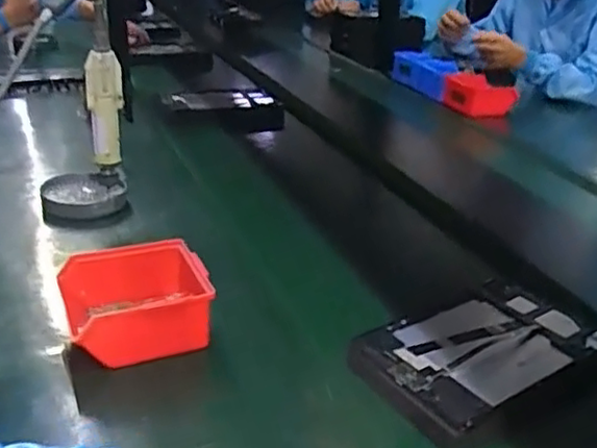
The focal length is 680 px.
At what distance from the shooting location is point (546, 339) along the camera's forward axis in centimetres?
69.4

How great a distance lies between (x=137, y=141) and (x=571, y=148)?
3.468ft

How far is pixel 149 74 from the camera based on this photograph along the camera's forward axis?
1.701 meters

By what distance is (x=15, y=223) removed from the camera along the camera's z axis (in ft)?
2.851

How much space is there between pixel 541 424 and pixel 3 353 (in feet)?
1.645

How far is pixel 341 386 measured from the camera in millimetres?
633

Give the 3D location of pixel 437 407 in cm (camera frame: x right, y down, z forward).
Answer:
(12.2, 16.1, 59.3)

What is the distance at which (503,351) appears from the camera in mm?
668

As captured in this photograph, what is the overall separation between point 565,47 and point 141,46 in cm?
110.7

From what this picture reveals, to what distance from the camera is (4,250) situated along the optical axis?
2.654 feet

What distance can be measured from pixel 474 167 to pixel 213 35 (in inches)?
49.30

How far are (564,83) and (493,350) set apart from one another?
113.5 cm

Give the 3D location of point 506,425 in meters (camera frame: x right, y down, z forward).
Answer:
(0.184, 0.178, 0.597)

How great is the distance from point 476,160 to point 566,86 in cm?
27.7

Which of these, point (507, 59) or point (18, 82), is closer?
point (18, 82)

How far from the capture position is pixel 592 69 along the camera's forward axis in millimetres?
1606

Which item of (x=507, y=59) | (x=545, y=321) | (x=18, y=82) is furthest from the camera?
(x=507, y=59)

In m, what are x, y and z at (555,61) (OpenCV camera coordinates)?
(0.630, -0.397, 1.643)

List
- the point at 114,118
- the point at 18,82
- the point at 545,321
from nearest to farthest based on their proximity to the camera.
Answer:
the point at 545,321
the point at 114,118
the point at 18,82

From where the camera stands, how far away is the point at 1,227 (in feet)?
2.856

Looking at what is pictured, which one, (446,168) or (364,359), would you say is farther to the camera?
(446,168)

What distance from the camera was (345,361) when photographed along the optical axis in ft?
2.115

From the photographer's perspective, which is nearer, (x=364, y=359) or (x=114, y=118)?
(x=364, y=359)
